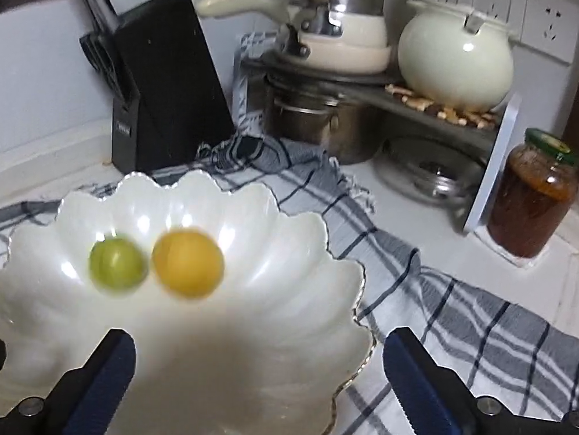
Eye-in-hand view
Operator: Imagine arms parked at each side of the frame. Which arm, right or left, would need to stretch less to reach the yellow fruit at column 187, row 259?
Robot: left
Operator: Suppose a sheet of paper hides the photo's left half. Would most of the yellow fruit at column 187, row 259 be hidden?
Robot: yes
